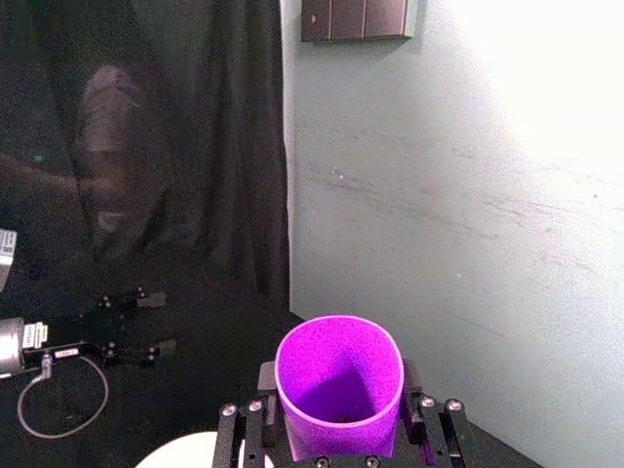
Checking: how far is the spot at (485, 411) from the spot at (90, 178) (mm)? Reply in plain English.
The Euclidean distance from the spot at (485, 411) to the spot at (90, 178) measures 949 millimetres.
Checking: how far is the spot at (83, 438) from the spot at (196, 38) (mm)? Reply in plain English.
The Euclidean distance from the spot at (83, 438) to the spot at (196, 38) measures 747 millimetres.
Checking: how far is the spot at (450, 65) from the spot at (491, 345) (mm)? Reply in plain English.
The Euclidean distance from the spot at (450, 65) to the spot at (491, 345) measures 526 millimetres.
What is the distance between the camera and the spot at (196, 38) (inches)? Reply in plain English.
Measured from the camera, the spot at (196, 38) is 31.7 inches away.
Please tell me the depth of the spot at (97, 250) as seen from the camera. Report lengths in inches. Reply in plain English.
From where the picture was taken, the spot at (97, 250) is about 32.9 inches away.
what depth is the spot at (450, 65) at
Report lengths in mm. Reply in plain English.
In camera coordinates, the spot at (450, 65) has a depth of 665 millimetres.
